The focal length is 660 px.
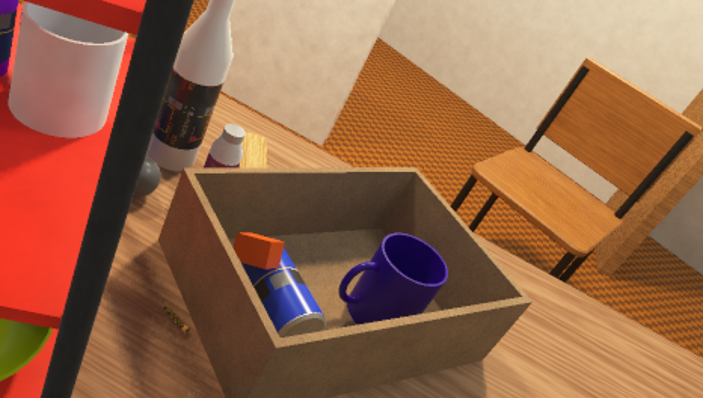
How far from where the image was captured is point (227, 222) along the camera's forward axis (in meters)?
0.848

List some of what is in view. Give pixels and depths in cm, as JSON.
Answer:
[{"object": "block", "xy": [258, 251], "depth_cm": 73.5}, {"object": "mug", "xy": [389, 285], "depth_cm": 81.0}]

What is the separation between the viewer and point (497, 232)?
2.904 metres

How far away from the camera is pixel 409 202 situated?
996 mm

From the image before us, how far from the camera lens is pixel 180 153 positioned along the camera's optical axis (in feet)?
3.022

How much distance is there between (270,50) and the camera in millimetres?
2689

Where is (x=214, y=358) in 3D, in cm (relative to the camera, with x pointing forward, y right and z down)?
(70.4, -14.8, 17.2)

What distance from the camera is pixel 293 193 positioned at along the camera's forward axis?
87.6cm

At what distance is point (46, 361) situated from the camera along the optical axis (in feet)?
2.008

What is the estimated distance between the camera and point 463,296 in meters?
0.923
